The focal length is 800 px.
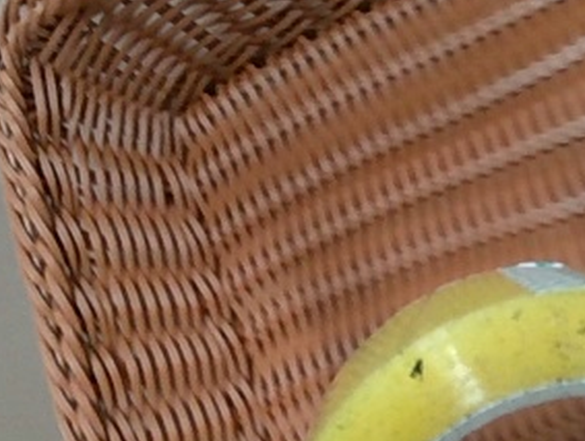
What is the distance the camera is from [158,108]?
29.8 centimetres

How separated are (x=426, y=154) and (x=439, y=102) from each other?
0.018 m

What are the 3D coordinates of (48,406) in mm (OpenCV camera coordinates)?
(-95, 73, 321)

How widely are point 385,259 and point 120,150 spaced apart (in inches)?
3.90

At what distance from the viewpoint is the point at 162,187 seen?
0.951ft

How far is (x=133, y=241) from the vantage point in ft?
0.899

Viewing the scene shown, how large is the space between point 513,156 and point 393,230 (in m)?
0.046

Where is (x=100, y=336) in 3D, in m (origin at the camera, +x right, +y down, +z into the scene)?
(-0.059, 0.036, 0.253)

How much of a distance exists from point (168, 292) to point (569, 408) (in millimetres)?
136

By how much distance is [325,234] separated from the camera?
0.903ft

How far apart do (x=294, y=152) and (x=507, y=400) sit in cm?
17.6

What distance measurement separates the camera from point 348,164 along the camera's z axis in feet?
0.903

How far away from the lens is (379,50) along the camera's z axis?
27.7cm

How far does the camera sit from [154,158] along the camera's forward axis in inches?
11.58

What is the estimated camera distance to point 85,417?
0.238m

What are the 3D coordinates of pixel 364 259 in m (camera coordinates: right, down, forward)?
(0.025, 0.013, 0.268)

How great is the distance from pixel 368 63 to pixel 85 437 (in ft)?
0.496

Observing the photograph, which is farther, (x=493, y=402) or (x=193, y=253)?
(x=193, y=253)

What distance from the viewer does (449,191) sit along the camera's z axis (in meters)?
0.260
